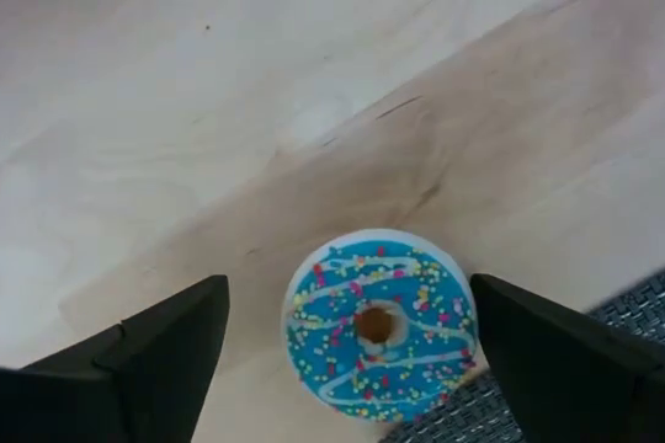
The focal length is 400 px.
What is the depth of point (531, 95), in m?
0.102
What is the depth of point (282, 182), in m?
0.109
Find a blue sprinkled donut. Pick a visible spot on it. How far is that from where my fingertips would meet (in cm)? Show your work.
Where the fingertips would meet: at (353, 295), depth ≈ 11.0 cm
Blue sprinkled donut: at (386, 379), depth ≈ 9.0 cm
Ahead = object depth - fingertip depth = 9.0 - 11.0 = -2.0 cm
Right of the fingertips ≈ 0.6 cm
Down from the fingertips ≈ 1.6 cm
Distance = sqrt(ahead^2 + right^2 + down^2) = sqrt((-2.0)^2 + 0.6^2 + 1.6^2) = 2.6 cm
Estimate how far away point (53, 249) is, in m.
0.116
